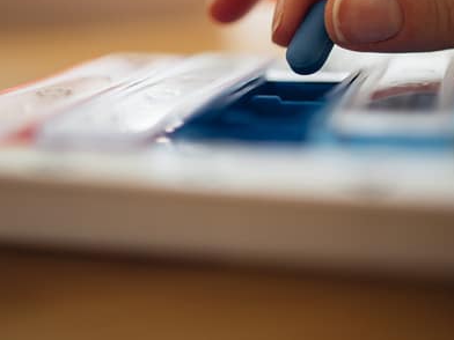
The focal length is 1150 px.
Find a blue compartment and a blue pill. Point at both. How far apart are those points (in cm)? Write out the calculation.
Blue compartment: at (262, 113), depth ~ 24.0 cm
Blue pill: at (310, 42), depth ~ 27.0 cm
Difference across the image ~ 2.0 cm
Depth difference = 27.0 - 24.0 = 3.0 cm
Straight-line distance = sqrt(difference across the image**2 + depth difference**2) = sqrt(2.0**2 + 3.0**2) = 3.6 cm
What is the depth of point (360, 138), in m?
0.203
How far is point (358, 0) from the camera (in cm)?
26.0
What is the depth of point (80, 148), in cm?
20.8
